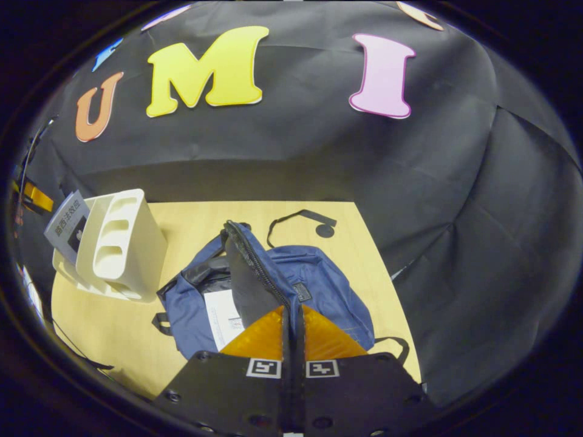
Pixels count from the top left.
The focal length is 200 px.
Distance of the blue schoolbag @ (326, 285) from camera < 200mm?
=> No.
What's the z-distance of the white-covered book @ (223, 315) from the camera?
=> 13.6in.
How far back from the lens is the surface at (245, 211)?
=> 25.1in.
